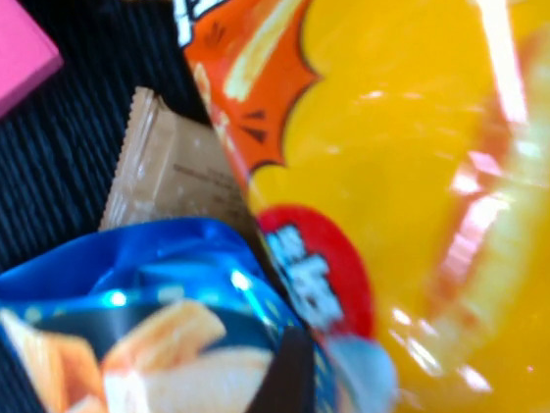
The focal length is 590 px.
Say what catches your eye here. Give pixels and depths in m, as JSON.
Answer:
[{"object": "blue bag", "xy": [146, 337], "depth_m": 0.142}]

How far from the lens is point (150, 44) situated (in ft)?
0.66

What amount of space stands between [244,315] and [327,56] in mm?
69

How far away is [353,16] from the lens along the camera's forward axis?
12.6cm

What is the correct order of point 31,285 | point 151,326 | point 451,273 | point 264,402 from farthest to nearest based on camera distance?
point 31,285 → point 151,326 → point 451,273 → point 264,402

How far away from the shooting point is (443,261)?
0.11m

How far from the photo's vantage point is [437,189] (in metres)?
0.11

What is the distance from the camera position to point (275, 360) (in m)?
0.10

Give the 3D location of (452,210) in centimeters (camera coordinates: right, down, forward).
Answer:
(3.3, 0.1, 11.2)

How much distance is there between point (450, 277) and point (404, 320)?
13mm

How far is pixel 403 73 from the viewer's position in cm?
11.9

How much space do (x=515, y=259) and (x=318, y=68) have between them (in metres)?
0.06

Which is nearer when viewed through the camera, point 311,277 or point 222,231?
point 311,277

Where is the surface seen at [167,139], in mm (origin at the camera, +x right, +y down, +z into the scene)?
(-37, -23, 205)

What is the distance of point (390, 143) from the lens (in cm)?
11.9

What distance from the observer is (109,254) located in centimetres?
17.5

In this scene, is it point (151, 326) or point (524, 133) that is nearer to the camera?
point (524, 133)
